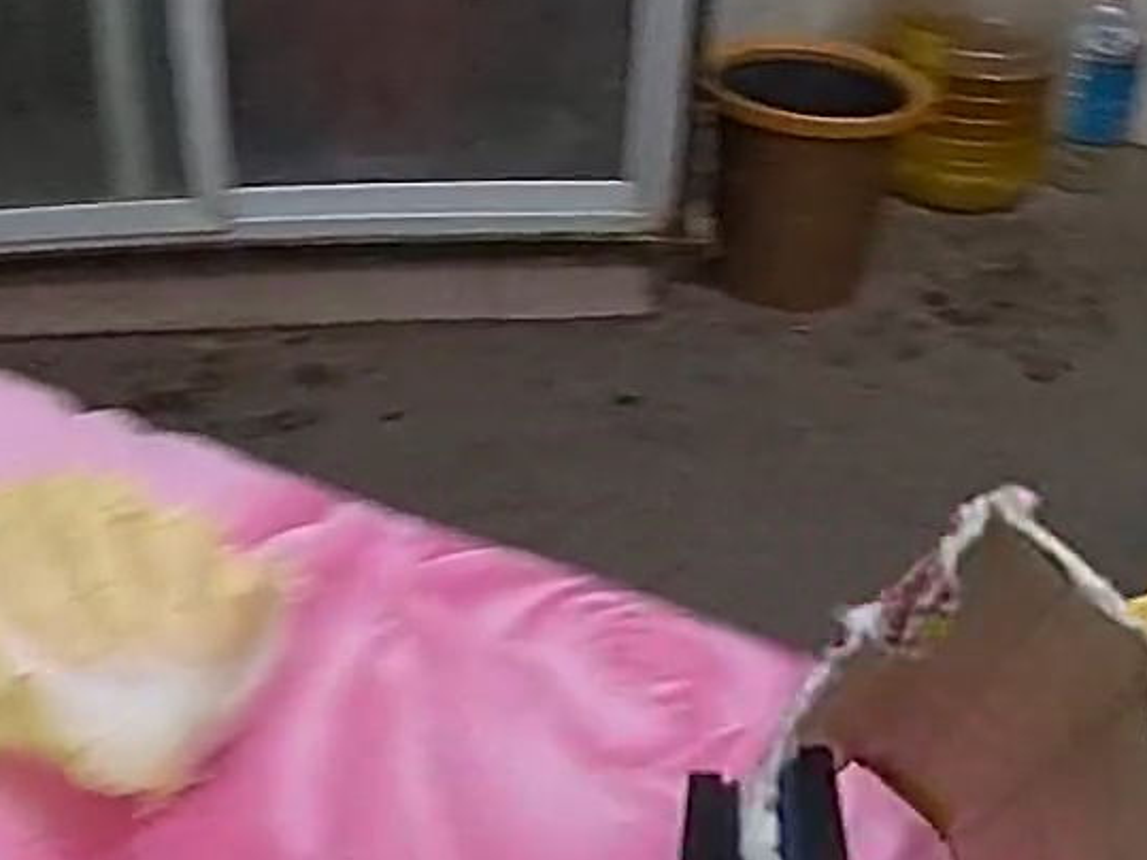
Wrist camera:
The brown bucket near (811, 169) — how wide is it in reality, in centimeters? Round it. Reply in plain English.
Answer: The width across the brown bucket near (811, 169) works out to 21 cm.
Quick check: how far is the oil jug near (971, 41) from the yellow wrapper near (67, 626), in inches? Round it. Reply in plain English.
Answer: A straight line from the oil jug near (971, 41) to the yellow wrapper near (67, 626) would be 61 in long.
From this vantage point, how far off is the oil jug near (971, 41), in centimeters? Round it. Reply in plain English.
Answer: Along the camera's viewing axis, the oil jug near (971, 41) is 169 cm out.
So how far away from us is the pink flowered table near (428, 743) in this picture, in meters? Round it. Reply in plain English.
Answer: From the lens, the pink flowered table near (428, 743) is about 0.34 m away.
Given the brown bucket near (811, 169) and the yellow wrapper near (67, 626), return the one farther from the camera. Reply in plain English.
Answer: Given the brown bucket near (811, 169) and the yellow wrapper near (67, 626), the farther one from the lens is the brown bucket.
